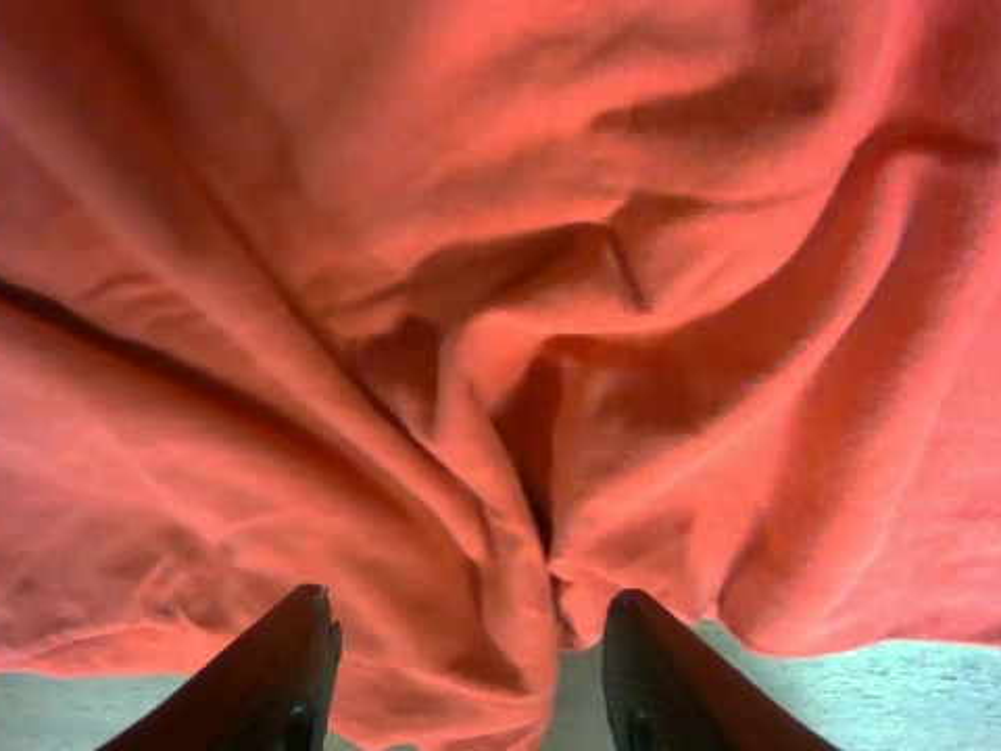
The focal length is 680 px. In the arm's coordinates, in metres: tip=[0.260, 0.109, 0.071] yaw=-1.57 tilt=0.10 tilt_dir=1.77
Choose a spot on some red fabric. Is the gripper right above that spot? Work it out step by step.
Red fabric: pixel (480, 311)
Going straight down, the gripper lands at: (502, 375)
Gap right in the image ~ -0.005 m
Gap up in the image ~ 0.017 m
Image right, in the arm's axes = (cos(yaw), sin(yaw)) = (cos(-1.57), sin(-1.57)) = (0.001, -1.000)
Image up, in the arm's axes = (-sin(yaw), cos(yaw)) = (1.000, 0.001)
Move = gap right * image right + gap up * image up = -0.005 * (0.001, -1.000) + 0.017 * (1.000, 0.001) = (0.017, 0.005) m
Goal = tip + move = (0.260, 0.109) + (0.017, 0.005) = (0.277, 0.114) m
Length of the move = sqrt(0.017**2 + 0.005**2) = 0.018 m
Lined up (within 0.02 m)? 0.018 < 0.02, so yes
